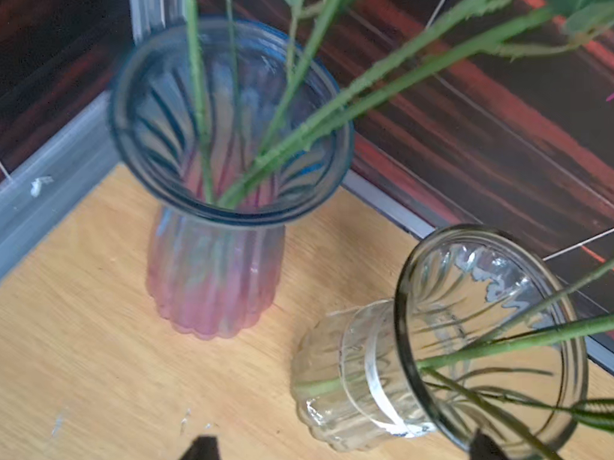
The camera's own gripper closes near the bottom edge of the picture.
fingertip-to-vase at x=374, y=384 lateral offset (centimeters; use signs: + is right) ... 2.2
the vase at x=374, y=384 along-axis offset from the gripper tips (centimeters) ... 9.7
